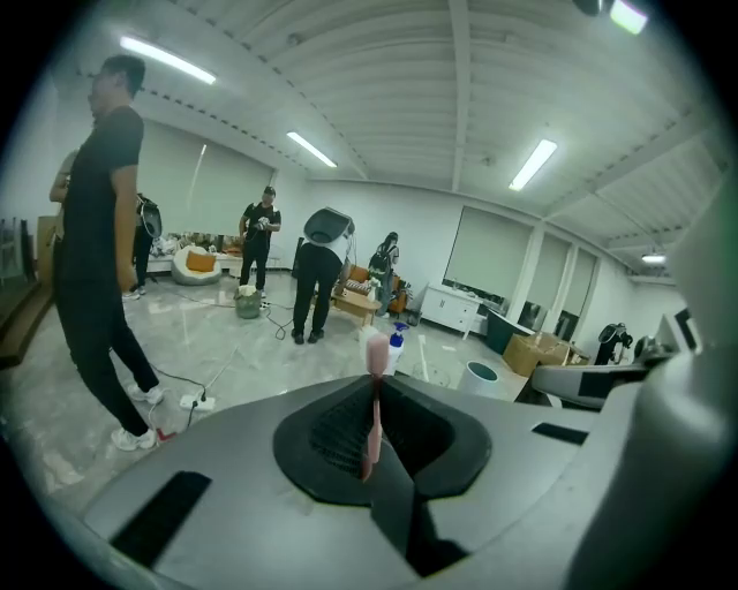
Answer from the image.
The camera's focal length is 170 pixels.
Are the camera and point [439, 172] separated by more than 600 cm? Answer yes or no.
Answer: No
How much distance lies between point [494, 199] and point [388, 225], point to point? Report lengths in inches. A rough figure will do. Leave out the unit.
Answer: 88
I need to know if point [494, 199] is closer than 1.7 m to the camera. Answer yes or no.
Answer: No
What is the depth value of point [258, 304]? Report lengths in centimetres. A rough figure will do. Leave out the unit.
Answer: 194
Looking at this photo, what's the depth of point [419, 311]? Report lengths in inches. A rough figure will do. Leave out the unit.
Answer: 130
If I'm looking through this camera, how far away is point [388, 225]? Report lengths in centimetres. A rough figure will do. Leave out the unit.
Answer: 371
